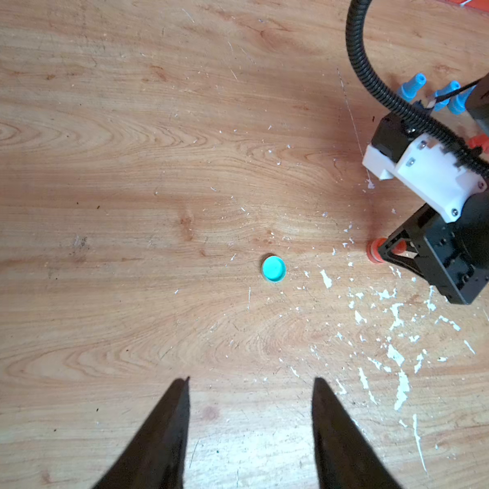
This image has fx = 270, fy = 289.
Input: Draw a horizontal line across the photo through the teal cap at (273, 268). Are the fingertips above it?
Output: no
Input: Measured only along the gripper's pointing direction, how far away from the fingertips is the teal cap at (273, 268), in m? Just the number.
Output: 0.19
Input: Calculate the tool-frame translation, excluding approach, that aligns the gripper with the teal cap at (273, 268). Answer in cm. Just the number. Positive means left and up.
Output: -3, -7
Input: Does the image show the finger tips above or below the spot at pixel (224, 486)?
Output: above
